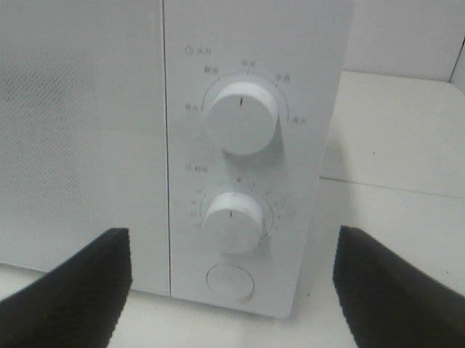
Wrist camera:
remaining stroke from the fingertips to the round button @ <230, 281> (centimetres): 11.8
